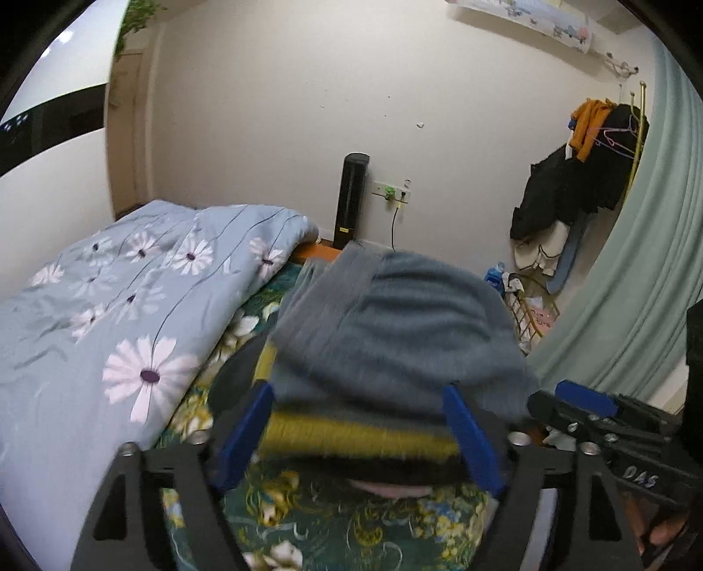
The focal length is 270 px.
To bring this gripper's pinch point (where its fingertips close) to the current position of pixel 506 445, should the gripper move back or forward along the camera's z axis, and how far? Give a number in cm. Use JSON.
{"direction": "back", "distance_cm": 5.5}

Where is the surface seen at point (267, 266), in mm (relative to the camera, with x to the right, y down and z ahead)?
(-245, -117, 708)

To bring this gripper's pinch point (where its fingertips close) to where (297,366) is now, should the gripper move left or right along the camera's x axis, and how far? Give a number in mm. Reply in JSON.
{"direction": "left", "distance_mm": 46}

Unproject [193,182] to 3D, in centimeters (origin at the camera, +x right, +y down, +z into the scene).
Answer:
(-156.2, -121.4, 204.1)

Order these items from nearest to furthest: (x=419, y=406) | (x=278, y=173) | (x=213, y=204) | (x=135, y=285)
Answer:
(x=419, y=406)
(x=135, y=285)
(x=278, y=173)
(x=213, y=204)

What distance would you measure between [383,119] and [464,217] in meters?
0.823

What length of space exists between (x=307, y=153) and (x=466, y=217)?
1.168 m

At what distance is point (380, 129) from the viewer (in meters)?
1.432

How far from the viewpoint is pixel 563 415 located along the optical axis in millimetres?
112

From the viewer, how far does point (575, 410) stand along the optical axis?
0.108 metres

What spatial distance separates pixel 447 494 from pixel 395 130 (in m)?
1.773

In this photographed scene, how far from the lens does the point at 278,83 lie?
136.5 centimetres

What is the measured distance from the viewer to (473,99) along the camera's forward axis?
3.734 feet

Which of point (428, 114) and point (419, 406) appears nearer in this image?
point (419, 406)

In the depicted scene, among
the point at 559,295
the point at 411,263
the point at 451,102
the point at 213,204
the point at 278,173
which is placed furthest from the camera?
the point at 213,204

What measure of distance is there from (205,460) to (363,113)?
185.5 centimetres

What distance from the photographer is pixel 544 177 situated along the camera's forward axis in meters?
1.140

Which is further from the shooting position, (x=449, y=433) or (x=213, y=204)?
(x=213, y=204)

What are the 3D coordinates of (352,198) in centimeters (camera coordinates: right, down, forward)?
(-2.7, -67.6, 155.5)

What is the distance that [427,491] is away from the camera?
34.5cm

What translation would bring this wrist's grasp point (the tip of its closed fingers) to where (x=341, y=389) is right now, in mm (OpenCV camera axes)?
(-12, 26, 67)

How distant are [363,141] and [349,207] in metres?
0.467

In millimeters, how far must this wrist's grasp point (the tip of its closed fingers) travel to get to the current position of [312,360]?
71

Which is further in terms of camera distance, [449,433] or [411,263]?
[411,263]

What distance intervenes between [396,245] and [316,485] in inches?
67.32

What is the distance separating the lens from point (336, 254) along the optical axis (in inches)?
34.85

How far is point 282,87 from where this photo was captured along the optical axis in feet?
4.530
